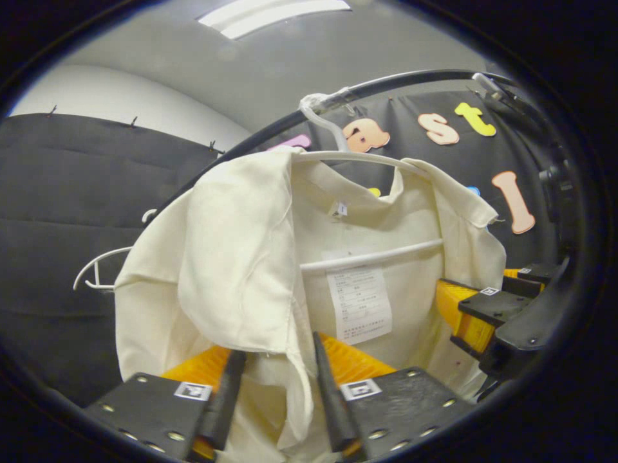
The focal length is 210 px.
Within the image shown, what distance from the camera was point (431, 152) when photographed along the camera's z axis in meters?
0.769

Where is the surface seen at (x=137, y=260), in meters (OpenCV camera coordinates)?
(-0.124, 0.025, 0.111)

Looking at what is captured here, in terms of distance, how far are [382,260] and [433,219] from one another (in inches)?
3.40

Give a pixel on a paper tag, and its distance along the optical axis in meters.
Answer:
[360, 302], 0.156 meters

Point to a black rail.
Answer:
[410,80]

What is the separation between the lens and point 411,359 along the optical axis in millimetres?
153

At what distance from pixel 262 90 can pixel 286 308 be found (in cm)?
294.1

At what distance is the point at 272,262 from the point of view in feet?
0.336

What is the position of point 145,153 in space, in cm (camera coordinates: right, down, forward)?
(-92.2, -53.9, 83.6)

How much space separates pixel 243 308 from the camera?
85 millimetres

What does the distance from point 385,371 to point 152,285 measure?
0.159 m

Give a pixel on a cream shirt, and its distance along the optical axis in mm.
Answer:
[237, 258], 102 mm

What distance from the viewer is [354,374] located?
2.99 inches

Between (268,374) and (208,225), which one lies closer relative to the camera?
(268,374)

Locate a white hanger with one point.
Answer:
(371,258)

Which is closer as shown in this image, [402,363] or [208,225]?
[208,225]

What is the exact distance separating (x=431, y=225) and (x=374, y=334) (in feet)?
0.448

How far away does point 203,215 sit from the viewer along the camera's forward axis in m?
0.119

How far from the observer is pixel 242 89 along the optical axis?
1.950m

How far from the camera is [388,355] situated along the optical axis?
0.149m

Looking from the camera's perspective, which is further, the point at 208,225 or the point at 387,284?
the point at 387,284
